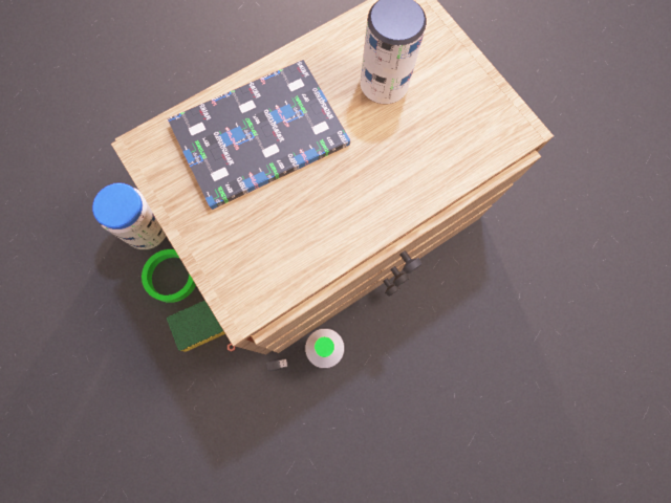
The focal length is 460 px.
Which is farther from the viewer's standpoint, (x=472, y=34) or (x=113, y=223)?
(x=472, y=34)

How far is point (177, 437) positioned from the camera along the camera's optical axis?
0.78m

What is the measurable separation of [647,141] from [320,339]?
0.79m

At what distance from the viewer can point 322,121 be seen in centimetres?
59.1

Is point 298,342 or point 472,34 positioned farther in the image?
point 472,34

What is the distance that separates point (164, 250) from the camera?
83.8cm

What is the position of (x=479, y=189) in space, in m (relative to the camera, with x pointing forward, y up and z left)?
(0.604, 0.082, -0.189)

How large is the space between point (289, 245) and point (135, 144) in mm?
243

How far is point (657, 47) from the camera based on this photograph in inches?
39.29

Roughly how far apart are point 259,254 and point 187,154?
0.16m

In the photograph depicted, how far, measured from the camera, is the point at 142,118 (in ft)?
3.06

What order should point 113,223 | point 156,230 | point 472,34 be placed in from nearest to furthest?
point 113,223, point 156,230, point 472,34

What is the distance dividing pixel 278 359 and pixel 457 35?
0.59 meters

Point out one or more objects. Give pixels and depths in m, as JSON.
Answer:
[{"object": "can", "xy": [391, 48], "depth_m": 0.506}, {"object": "sponge", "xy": [194, 326], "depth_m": 0.791}, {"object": "bottle", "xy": [324, 348], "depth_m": 0.685}, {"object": "jar", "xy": [128, 216], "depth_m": 0.739}]

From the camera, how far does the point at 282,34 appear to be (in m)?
0.99

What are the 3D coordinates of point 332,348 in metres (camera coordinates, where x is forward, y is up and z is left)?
(0.685, -0.145, 0.004)

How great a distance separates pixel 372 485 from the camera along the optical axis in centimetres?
76.8

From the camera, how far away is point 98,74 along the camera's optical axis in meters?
0.95
